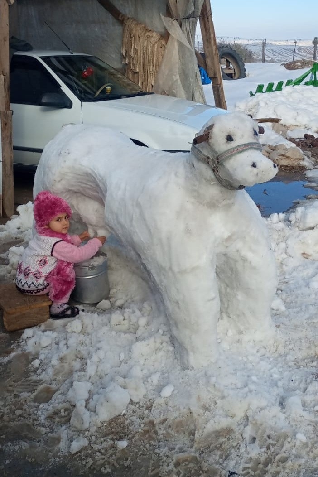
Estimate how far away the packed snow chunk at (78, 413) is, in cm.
252.5
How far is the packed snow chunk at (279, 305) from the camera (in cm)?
345.1
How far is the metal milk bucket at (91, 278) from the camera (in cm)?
361.5
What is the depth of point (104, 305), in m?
3.592
